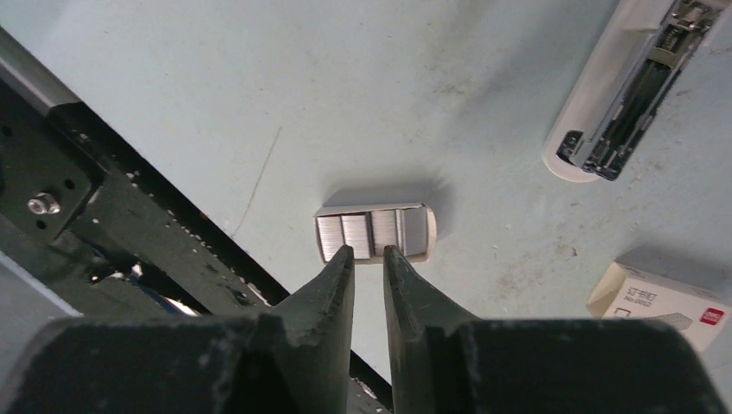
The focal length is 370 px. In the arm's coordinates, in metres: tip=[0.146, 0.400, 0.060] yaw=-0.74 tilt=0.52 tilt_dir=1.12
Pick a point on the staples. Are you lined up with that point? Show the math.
Staples: pixel (386, 229)
Going straight down, the gripper lands at: (380, 213)
Offset right in the image ≈ 0.003 m
Offset up in the image ≈ -0.008 m
Image right, in the arm's axes = (cos(yaw), sin(yaw)) = (cos(-0.74), sin(-0.74)) = (0.738, -0.674)
Image up, in the arm's axes = (-sin(yaw), cos(yaw)) = (0.674, 0.738)
Move = offset right × image right + offset up × image up = 0.003 × (0.738, -0.674) + (-0.008) × (0.674, 0.738) = (-0.003, -0.008) m
Goal = tip + move = (0.146, 0.400) + (-0.003, -0.008) = (0.143, 0.392) m
Distance to move = √((-0.003)² + (-0.008)²) = 0.009 m
Lined up (within 0.02 m)? 0.009 < 0.02, so yes
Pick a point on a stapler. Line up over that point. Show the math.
Stapler: pixel (623, 86)
Going straight down, the gripper lands at: (380, 213)
Offset right in the image ≈ 0.092 m
Offset up in the image ≈ 0.062 m
Image right, in the arm's axes = (cos(yaw), sin(yaw)) = (cos(-0.74), sin(-0.74)) = (0.738, -0.674)
Image up, in the arm's axes = (-sin(yaw), cos(yaw)) = (0.674, 0.738)
Move = offset right × image right + offset up × image up = 0.092 × (0.738, -0.674) + 0.062 × (0.674, 0.738) = (0.110, -0.016) m
Goal = tip + move = (0.146, 0.400) + (0.110, -0.016) = (0.256, 0.384) m
Distance to move = √(0.110² + (-0.016)²) = 0.111 m
Lined up to begin with (within 0.02 m)? 0.111 ≥ 0.02, so no
